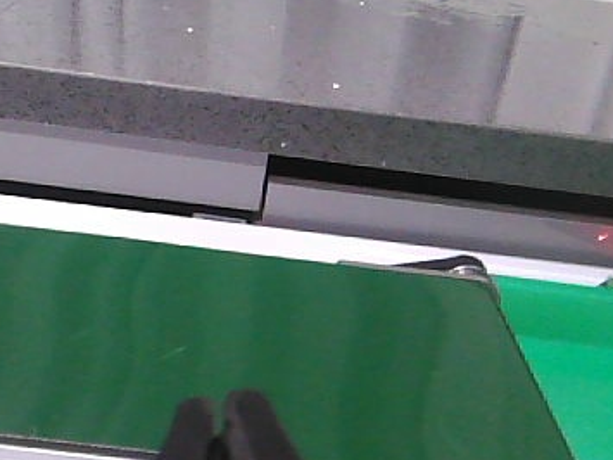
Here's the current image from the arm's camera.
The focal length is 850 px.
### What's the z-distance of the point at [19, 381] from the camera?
Around 11.6 inches.

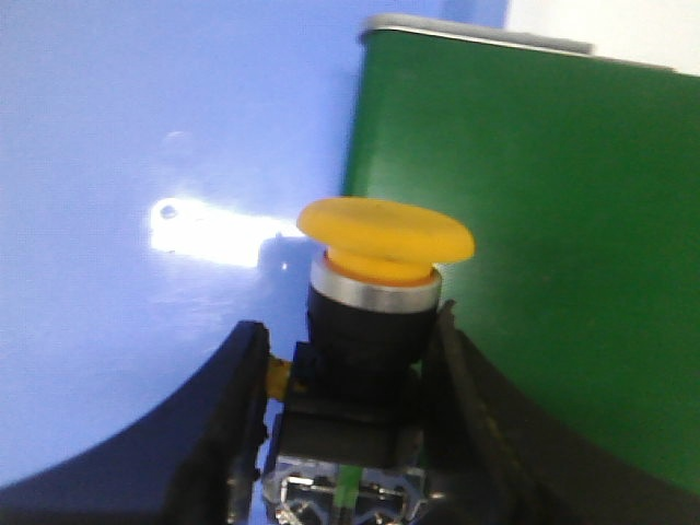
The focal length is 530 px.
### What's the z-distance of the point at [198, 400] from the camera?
Around 3.3 inches.

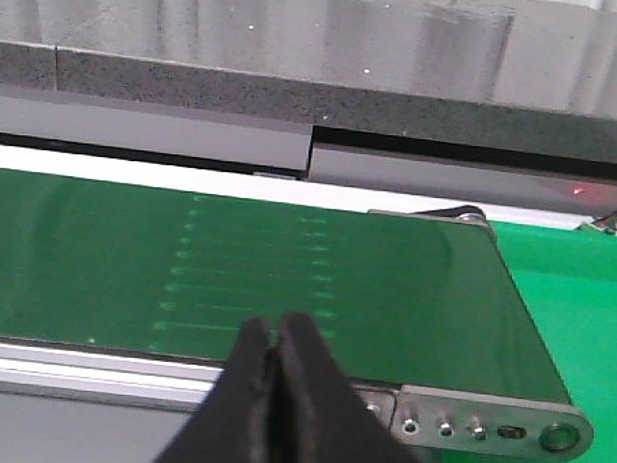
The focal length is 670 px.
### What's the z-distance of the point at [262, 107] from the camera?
Around 22.2 inches.

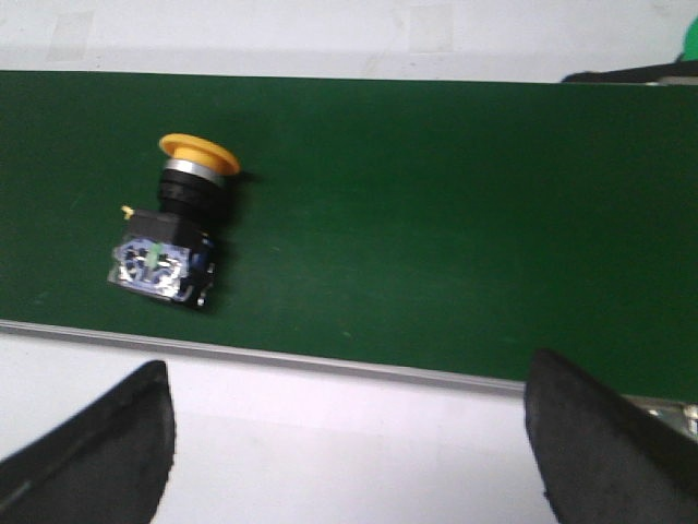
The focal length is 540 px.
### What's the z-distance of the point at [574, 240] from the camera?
Around 9.8 inches.

